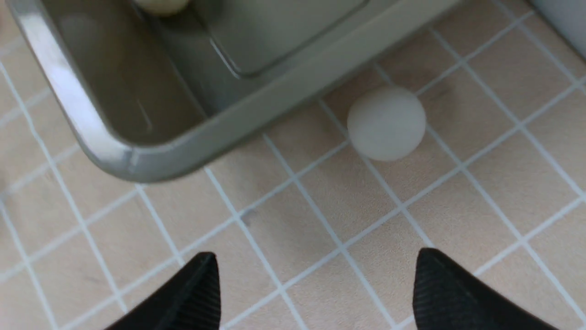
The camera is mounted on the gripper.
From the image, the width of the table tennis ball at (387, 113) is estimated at 3.8 cm.
